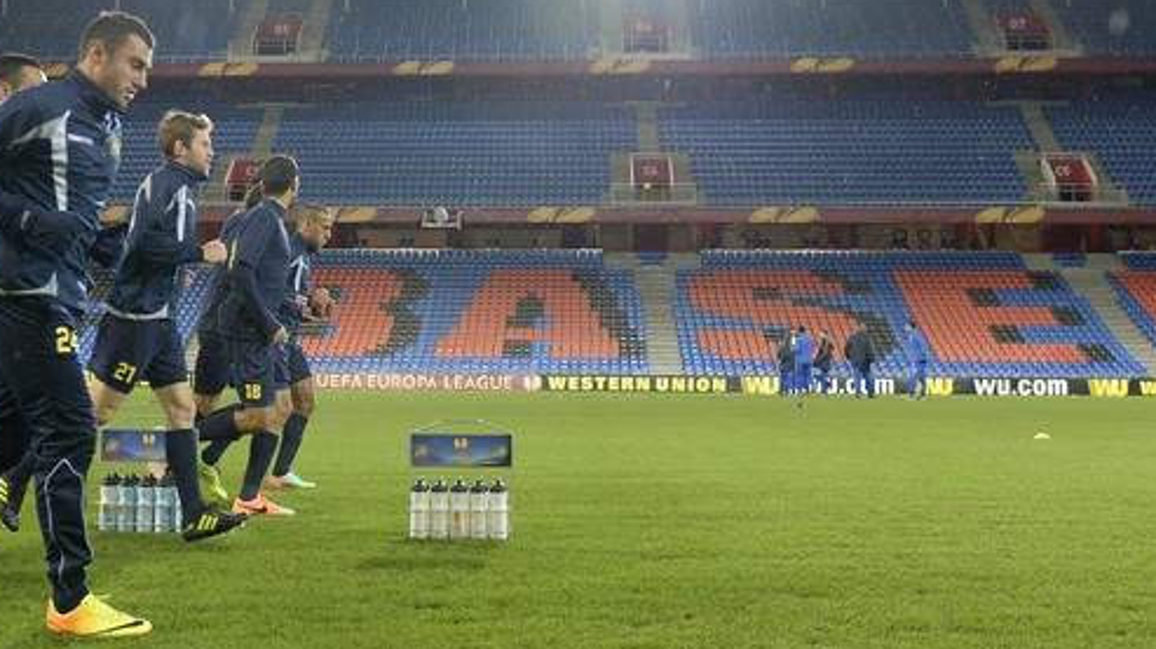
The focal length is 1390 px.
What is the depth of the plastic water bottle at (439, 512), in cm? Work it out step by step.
Edges: (439, 478), (438, 539)
True size ≈ 37.7 cm
Size in pixels = sqrt((439 - 438)^2 + (539 - 478)^2) = 61 px
Distance = focal length * true size / size in pixels = 1390 * 37.7 / 61 = 859.1 cm
